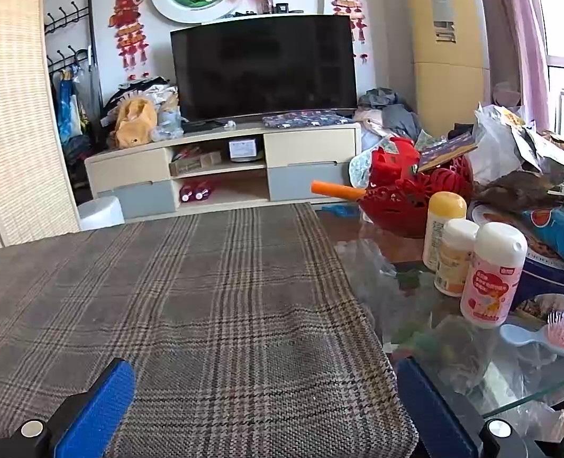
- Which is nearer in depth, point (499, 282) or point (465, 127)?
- Looks like point (499, 282).
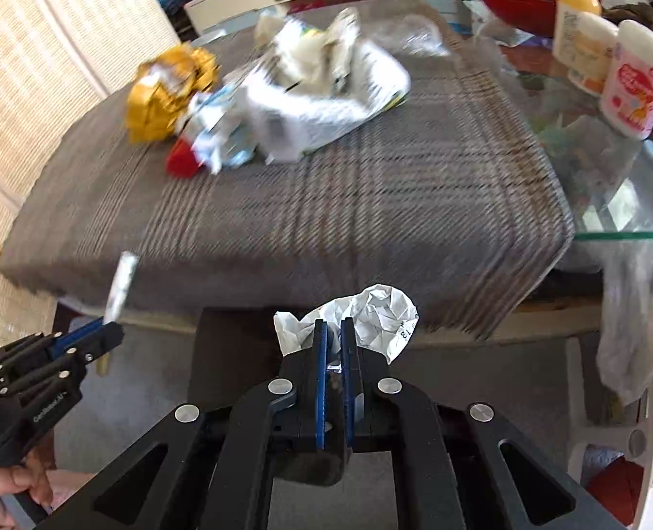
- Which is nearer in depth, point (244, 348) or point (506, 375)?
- Looks like point (244, 348).
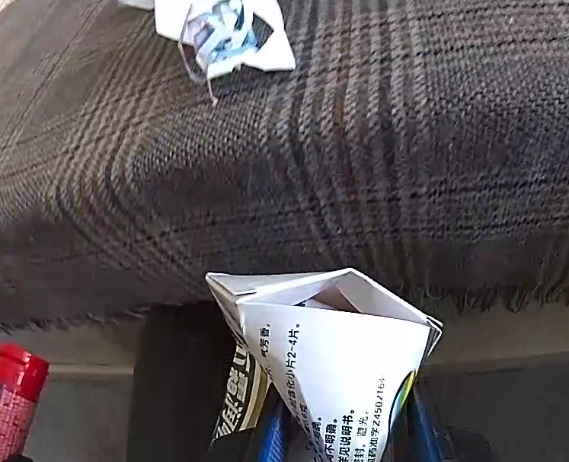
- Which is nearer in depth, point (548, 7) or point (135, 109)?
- Looks like point (548, 7).
